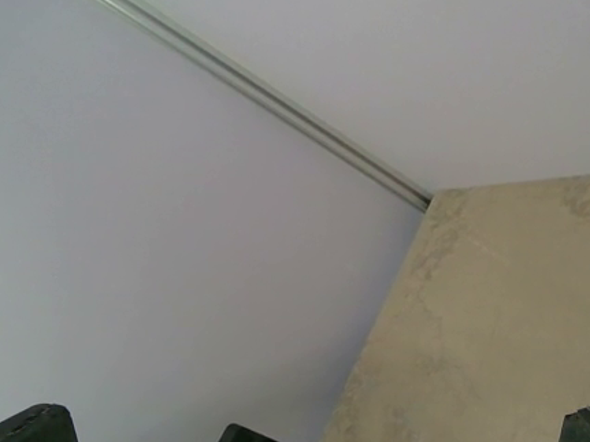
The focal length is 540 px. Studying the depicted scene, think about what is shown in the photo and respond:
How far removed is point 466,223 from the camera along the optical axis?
2.649ft

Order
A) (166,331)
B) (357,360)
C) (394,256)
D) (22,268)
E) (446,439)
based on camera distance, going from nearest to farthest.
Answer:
(446,439) < (22,268) < (166,331) < (357,360) < (394,256)

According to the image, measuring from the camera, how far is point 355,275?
3.050 ft

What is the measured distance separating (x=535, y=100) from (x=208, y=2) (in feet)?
1.40

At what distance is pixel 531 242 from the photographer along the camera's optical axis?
2.174 ft

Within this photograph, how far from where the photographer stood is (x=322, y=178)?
0.91 meters

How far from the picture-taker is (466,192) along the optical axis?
849 mm

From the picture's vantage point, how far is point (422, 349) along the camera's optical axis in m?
0.75

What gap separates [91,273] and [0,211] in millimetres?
145

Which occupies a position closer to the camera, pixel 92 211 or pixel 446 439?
pixel 446 439

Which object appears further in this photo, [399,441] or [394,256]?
[394,256]

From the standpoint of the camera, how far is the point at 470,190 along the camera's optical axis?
839mm

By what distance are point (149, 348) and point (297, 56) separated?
1.564 ft

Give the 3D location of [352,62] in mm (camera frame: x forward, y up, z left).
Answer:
(675, 197, -72)

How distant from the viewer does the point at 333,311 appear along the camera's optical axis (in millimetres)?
914

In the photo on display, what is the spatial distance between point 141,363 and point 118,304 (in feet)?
0.32

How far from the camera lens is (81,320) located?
2.556 ft

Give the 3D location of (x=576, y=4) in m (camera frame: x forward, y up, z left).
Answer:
(0.424, 0.172, -0.225)

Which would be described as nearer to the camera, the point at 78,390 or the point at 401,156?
the point at 78,390

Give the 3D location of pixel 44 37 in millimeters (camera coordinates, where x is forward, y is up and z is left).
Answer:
(779, 258, 353)

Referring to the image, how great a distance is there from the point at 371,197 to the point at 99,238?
1.481 feet

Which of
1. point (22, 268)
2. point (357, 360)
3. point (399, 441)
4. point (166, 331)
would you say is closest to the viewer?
point (399, 441)

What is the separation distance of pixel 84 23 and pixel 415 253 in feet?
2.02
